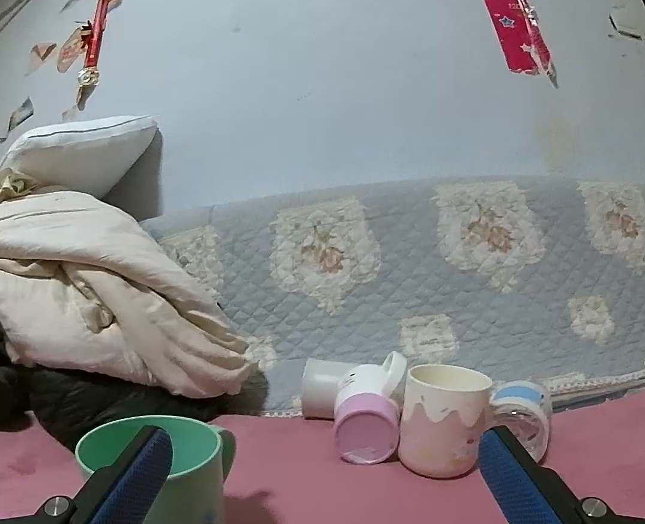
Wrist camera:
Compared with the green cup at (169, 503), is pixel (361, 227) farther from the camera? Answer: Yep.
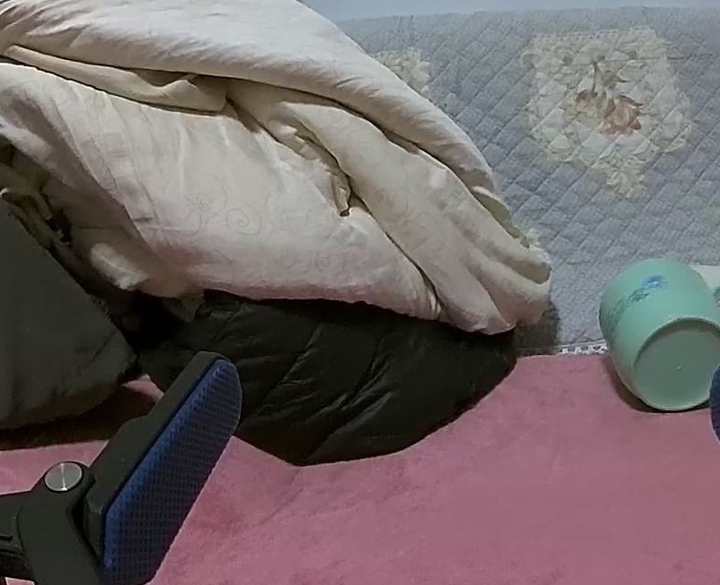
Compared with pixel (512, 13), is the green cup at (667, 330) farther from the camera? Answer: Nope.
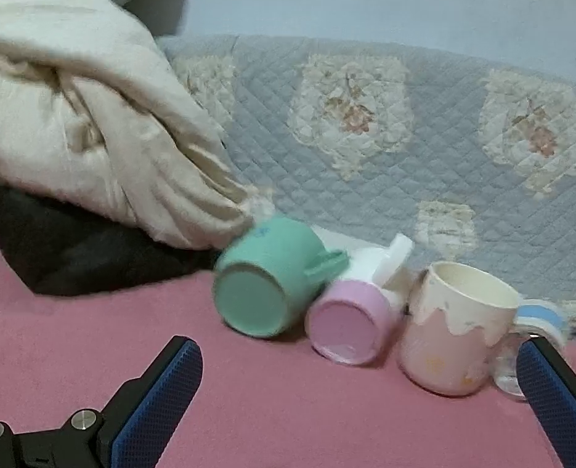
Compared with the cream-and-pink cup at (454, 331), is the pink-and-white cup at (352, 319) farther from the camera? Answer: Yep.
